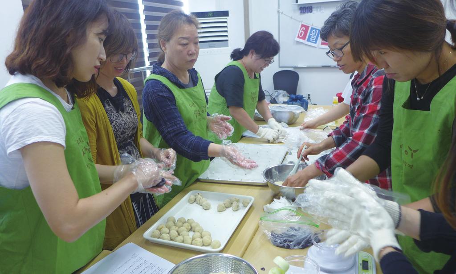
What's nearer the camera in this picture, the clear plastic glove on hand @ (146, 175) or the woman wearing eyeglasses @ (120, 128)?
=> The clear plastic glove on hand
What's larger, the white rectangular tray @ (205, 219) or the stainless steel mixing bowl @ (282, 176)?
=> The white rectangular tray
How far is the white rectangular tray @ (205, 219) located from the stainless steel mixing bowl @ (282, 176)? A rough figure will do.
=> 0.4 m
